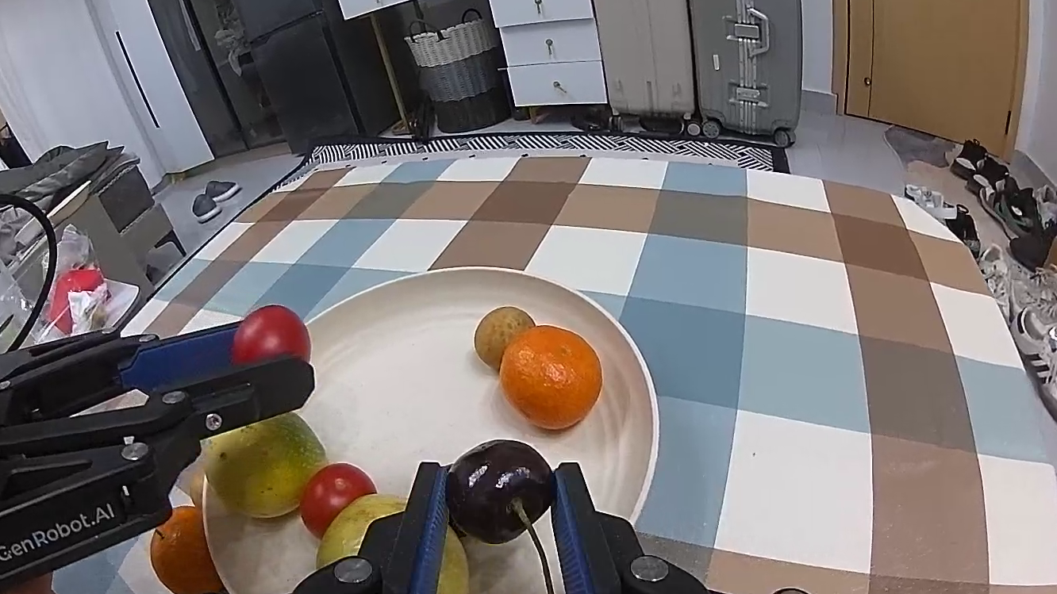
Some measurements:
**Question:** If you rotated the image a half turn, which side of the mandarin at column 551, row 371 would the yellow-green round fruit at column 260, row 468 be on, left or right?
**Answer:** right

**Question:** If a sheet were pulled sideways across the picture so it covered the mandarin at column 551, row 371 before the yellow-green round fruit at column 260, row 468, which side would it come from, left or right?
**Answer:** right

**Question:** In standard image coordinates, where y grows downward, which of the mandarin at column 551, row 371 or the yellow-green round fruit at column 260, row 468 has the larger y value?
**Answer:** the yellow-green round fruit

